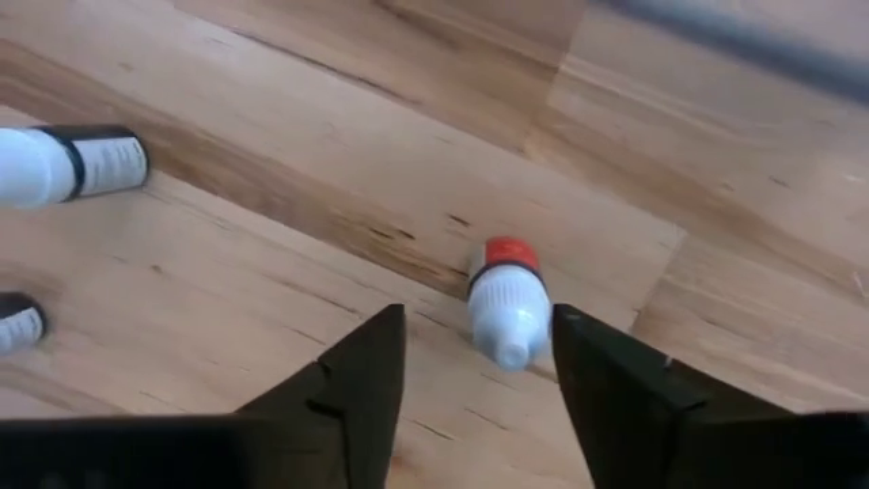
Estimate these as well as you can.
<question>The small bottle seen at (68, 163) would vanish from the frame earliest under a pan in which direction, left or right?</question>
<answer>Right.</answer>
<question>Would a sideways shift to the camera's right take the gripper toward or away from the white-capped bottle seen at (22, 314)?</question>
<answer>Away from.</answer>
